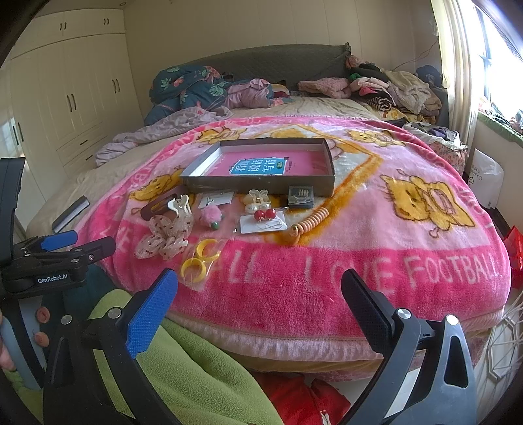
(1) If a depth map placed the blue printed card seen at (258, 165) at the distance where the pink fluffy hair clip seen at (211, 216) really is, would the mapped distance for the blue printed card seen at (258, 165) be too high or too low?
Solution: too low
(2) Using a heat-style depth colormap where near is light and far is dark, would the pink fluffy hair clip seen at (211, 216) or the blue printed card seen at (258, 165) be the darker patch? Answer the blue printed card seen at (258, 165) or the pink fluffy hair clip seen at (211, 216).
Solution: the blue printed card
